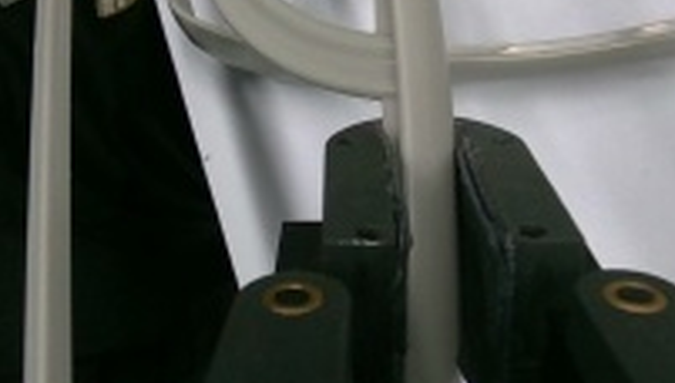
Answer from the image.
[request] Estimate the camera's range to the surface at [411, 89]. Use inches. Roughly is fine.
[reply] 4 inches.
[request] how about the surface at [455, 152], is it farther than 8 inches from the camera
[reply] No.
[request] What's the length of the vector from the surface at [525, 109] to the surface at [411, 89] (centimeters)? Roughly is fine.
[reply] 11 centimeters.
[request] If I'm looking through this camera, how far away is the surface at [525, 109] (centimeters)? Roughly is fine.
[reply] 20 centimeters.
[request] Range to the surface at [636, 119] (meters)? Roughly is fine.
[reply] 0.19 meters.
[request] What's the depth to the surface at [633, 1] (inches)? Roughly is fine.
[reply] 8 inches.
